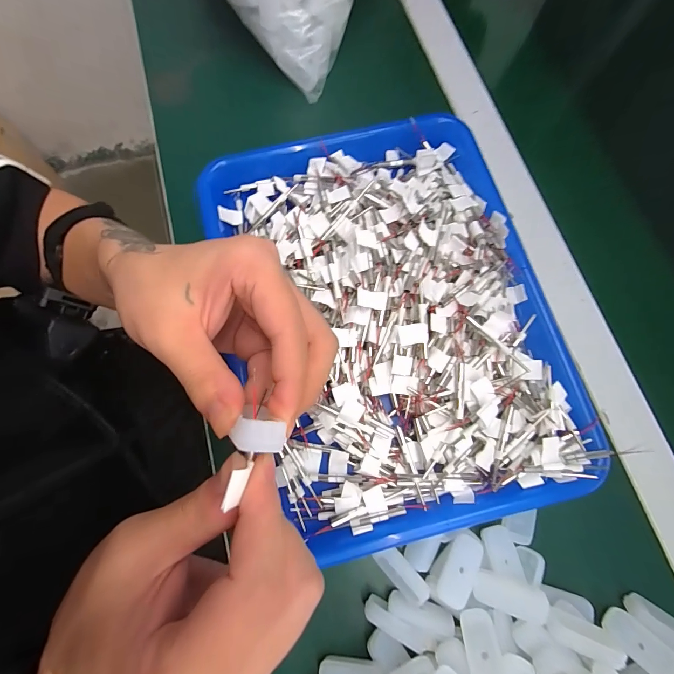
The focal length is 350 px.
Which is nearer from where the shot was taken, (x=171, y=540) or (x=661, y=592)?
(x=171, y=540)

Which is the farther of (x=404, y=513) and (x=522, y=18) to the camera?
(x=522, y=18)

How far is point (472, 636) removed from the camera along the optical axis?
21.3cm

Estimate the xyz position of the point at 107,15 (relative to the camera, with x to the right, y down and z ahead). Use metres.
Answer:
(-0.471, -0.659, 0.718)

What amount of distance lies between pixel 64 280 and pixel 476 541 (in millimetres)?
349

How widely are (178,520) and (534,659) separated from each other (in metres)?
0.232

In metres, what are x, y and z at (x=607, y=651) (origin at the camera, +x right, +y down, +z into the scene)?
(0.156, 0.181, 0.201)

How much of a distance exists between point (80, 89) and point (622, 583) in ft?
4.295

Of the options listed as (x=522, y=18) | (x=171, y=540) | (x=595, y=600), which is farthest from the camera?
(x=522, y=18)

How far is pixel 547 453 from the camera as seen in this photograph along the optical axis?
0.773 feet

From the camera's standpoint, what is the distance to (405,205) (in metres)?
0.274

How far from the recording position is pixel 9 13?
713 mm

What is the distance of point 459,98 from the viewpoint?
359mm

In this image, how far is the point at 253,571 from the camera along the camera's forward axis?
11.3cm

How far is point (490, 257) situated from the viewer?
0.288 metres

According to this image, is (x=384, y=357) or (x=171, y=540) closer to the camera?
(x=171, y=540)

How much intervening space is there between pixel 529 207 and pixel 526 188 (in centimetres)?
1.8

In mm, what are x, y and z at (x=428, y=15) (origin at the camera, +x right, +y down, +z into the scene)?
(103, -360, 391)

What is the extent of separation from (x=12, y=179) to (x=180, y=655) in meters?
0.343

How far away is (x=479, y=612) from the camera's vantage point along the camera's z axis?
21.7 centimetres

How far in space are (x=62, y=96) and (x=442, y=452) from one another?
120.8 cm

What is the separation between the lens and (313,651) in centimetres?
23.6

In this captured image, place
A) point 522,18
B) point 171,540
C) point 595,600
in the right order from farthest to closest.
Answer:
point 522,18 > point 595,600 > point 171,540
